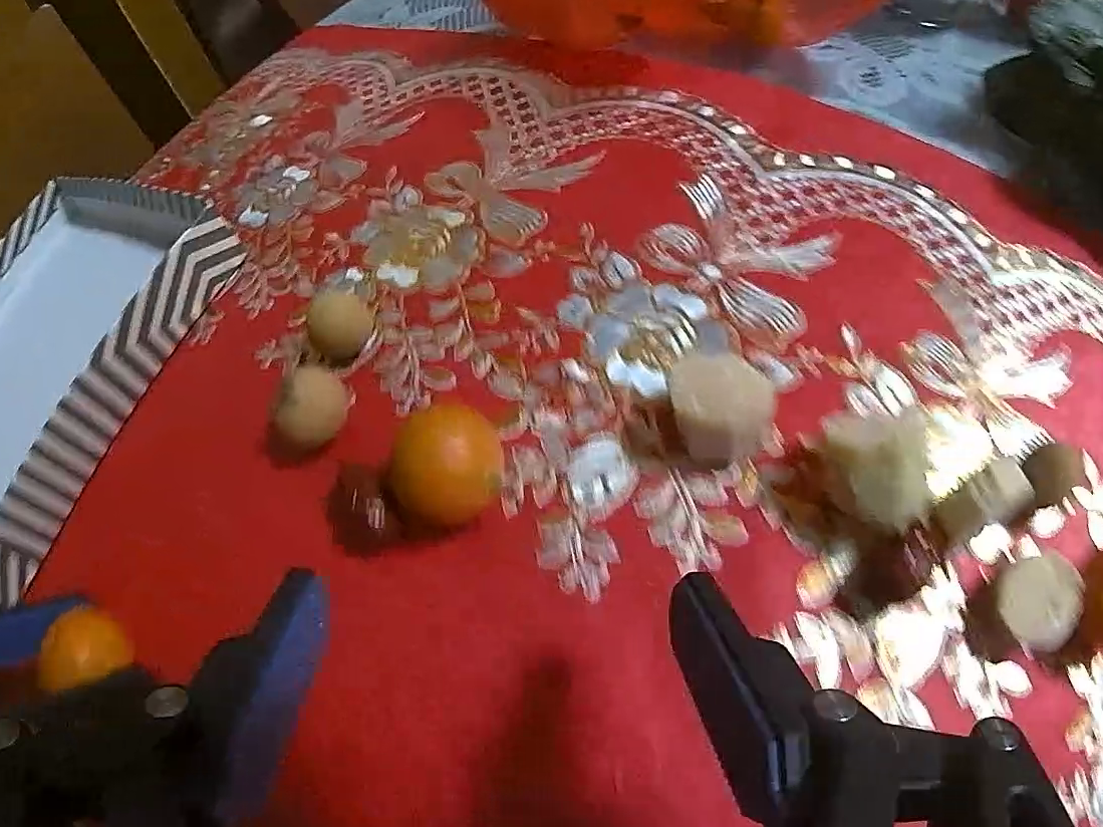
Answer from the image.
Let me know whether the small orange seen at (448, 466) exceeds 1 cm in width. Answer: yes
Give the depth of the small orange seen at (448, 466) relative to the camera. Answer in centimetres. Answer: ~16.5 cm
